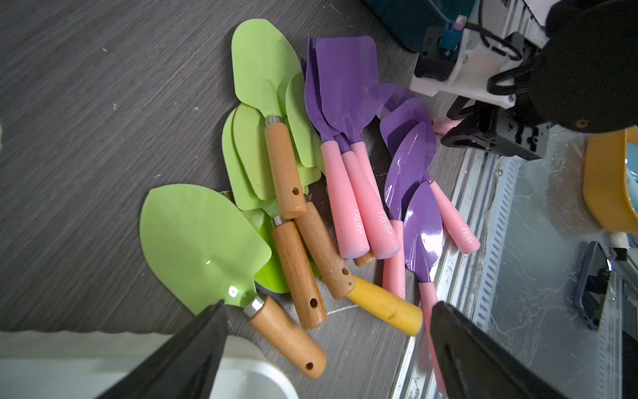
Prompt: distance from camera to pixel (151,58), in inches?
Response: 7.1

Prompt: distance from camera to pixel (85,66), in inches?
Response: 6.4

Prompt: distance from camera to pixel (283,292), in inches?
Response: 7.3

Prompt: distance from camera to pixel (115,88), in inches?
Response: 6.6

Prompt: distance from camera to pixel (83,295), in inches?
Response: 5.7

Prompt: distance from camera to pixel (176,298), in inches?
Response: 6.5

